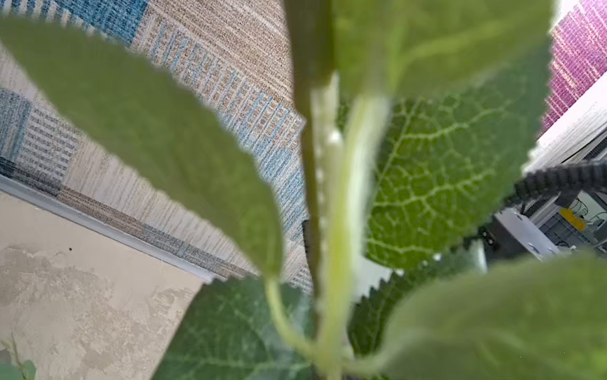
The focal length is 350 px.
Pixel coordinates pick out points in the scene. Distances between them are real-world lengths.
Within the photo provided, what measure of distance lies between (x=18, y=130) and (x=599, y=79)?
35.91 inches

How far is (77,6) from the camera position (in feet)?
1.558

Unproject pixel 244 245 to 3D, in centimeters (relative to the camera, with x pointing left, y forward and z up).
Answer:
(1.3, 8.0, -1.2)

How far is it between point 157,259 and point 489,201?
586mm

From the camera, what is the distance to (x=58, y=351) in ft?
1.366

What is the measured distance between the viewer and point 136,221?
0.644 m

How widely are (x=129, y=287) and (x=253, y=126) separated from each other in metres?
0.284

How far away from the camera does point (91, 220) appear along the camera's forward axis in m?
0.580

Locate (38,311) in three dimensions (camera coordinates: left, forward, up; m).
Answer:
(0.309, 0.435, -0.135)

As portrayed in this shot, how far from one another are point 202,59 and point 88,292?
331mm

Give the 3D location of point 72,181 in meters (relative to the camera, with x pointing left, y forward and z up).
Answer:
(0.374, 0.603, 0.012)

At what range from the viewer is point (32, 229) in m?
0.505

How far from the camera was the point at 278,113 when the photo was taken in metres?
0.540

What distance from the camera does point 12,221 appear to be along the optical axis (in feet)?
1.631

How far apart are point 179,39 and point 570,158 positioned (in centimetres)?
68.9

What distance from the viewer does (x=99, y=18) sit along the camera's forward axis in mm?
482

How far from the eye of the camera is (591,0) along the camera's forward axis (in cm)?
46.8

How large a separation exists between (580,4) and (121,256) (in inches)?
30.01
